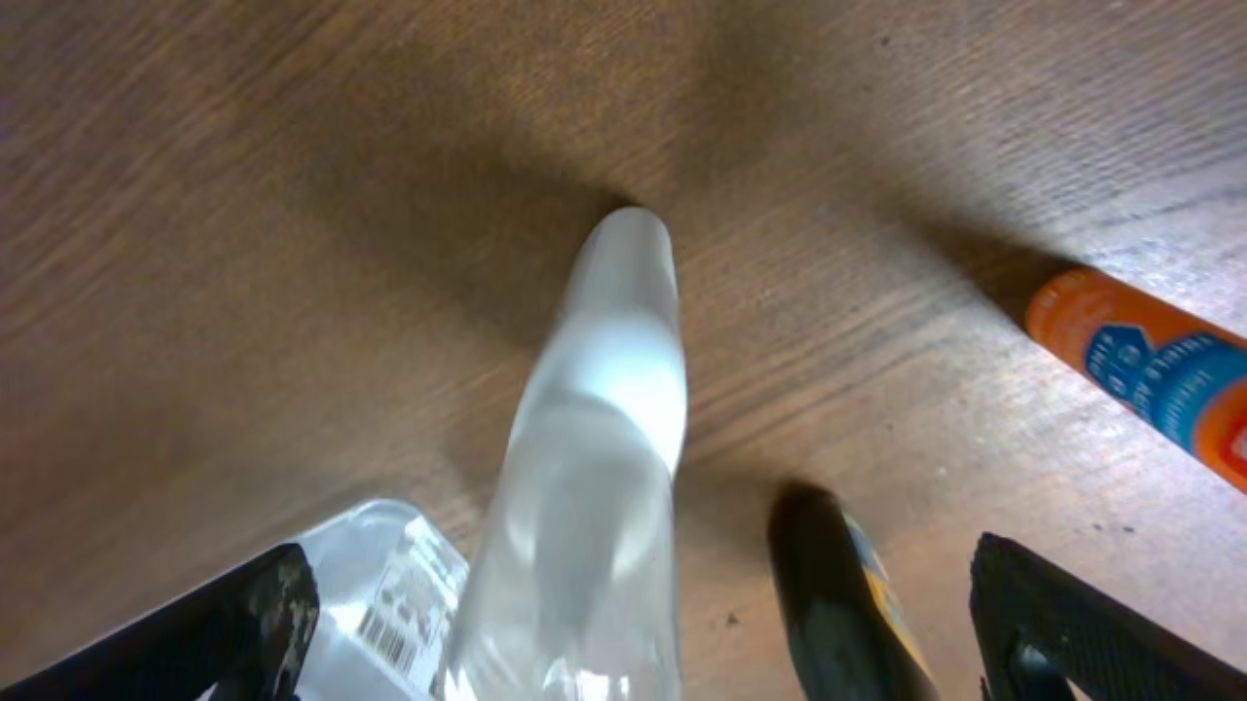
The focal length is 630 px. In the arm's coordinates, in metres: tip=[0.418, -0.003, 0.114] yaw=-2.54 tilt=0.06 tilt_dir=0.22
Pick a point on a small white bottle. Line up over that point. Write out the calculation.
Small white bottle: pixel (566, 633)
Going straight down, the gripper lands at: (616, 580)
Offset right in the picture ≈ -0.005 m
Offset up in the picture ≈ 0.001 m
Picture right, in the arm's axes = (cos(yaw), sin(yaw)) = (cos(-2.54), sin(-2.54)) = (-0.824, -0.566)
Picture up, in the arm's axes = (-sin(yaw), cos(yaw)) = (0.566, -0.824)
Move = offset right × picture right + offset up × picture up = -0.005 × (-0.824, -0.566) + 0.001 × (0.566, -0.824) = (0.005, 0.002) m
New position = tip + move = (0.418, -0.003) + (0.005, 0.002) = (0.423, -0.001) m
Length of the move = √(0.005² + 0.002²) = 0.005 m
Already lined up (within 0.02 m)? 0.005 < 0.02, so yes
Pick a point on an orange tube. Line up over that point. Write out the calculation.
Orange tube: pixel (1166, 361)
Going straight down, the gripper lands at: (616, 580)
Offset right in the picture ≈ 0.126 m
Offset up in the picture ≈ 0.009 m
Picture right, in the arm's axes = (cos(yaw), sin(yaw)) = (cos(-2.54), sin(-2.54)) = (-0.824, -0.566)
Picture up, in the arm's axes = (-sin(yaw), cos(yaw)) = (0.566, -0.824)
Move = offset right × picture right + offset up × picture up = 0.126 × (-0.824, -0.566) + 0.009 × (0.566, -0.824) = (-0.099, -0.079) m
New position = tip + move = (0.418, -0.003) + (-0.099, -0.079) = (0.319, -0.082) m
Length of the move = √((-0.099)² + (-0.079)²) = 0.127 m
Already lined up (within 0.02 m)? 0.127 ≥ 0.02, so no
